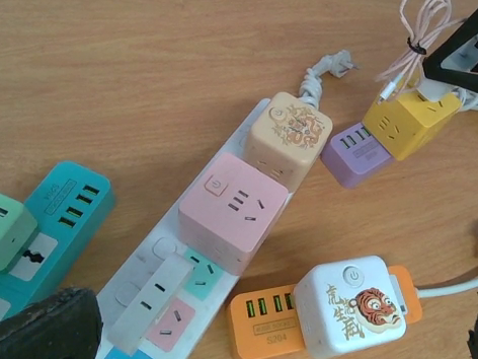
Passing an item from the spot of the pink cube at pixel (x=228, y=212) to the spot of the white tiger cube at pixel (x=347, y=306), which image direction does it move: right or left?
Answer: right
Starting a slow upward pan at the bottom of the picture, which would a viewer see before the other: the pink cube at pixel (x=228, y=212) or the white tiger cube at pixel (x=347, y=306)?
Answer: the white tiger cube
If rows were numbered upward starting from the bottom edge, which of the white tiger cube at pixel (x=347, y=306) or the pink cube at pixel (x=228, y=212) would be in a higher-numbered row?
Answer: the pink cube
